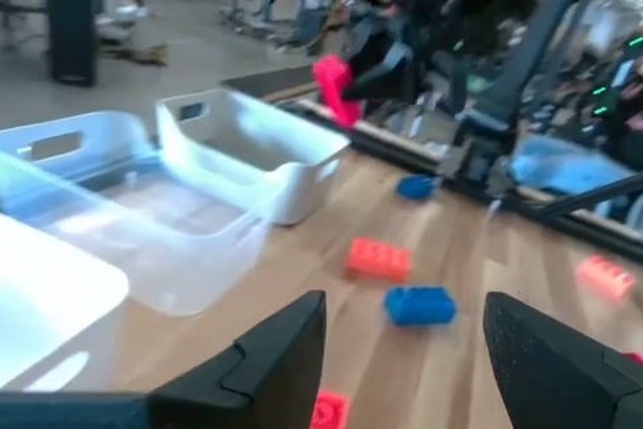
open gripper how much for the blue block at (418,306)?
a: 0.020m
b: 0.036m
b
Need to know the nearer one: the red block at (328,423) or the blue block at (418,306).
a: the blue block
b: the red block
b
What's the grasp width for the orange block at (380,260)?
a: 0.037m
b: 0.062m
a
